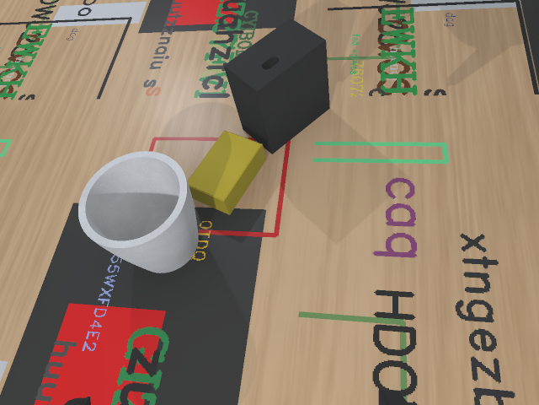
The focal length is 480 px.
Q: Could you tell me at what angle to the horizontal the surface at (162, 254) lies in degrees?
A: 81
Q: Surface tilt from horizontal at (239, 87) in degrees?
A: 90
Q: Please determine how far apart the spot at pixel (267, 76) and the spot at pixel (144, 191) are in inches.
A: 4.5
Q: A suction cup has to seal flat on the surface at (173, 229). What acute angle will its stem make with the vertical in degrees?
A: 86
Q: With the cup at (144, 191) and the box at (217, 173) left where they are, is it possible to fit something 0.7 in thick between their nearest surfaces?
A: no
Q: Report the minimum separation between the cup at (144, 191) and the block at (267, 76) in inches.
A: 2.7
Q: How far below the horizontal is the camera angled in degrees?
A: 58
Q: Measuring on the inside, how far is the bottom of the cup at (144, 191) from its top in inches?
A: 2.4
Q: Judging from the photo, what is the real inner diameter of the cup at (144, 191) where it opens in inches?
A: 2.3
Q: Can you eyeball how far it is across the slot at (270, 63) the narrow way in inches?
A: 0.3
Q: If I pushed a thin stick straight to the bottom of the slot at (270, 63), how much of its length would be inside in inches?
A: 0.2
